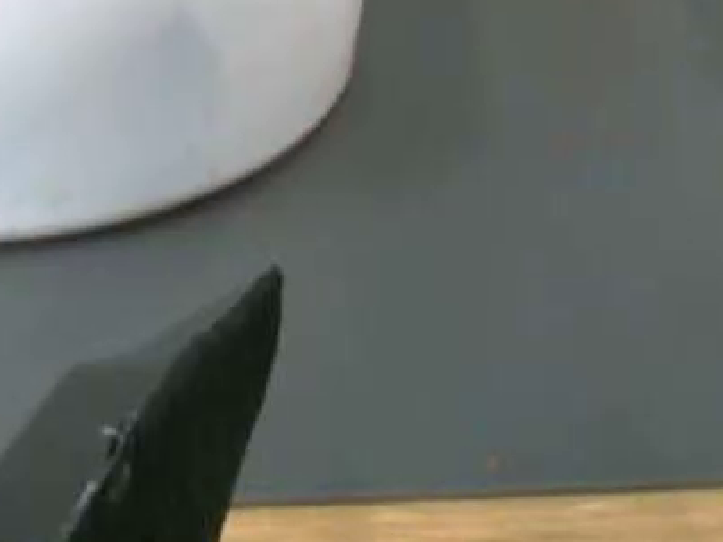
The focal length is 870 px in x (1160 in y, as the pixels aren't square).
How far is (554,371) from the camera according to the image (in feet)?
0.643

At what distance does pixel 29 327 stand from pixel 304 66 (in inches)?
3.27

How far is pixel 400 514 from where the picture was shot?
0.169 metres

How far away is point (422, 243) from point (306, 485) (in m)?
0.071

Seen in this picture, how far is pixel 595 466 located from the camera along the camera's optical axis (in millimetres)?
178

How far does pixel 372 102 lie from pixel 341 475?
0.414 feet

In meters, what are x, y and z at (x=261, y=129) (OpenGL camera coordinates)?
(-0.024, 0.027, -0.236)

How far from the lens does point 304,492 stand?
17.2 centimetres

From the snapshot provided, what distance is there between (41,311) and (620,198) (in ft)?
0.497

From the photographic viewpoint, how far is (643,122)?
0.286 m

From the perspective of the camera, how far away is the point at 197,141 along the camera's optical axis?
22.2 cm

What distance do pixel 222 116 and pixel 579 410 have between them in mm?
101

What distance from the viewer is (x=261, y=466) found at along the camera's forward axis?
6.93 inches

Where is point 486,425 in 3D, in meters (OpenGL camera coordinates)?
(0.027, -0.025, -0.185)

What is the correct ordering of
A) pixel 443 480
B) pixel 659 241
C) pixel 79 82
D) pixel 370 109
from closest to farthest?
pixel 443 480 → pixel 79 82 → pixel 659 241 → pixel 370 109

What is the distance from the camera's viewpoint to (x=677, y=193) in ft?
0.831

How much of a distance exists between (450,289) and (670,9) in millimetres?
202

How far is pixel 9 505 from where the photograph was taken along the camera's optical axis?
0.287 ft

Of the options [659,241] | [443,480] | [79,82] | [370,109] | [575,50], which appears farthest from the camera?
[575,50]

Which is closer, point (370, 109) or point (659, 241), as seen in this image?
point (659, 241)

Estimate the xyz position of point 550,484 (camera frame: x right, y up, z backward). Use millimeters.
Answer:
(38, -33, -174)

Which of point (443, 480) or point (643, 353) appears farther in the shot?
point (643, 353)

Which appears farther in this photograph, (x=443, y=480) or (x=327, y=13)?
(x=327, y=13)
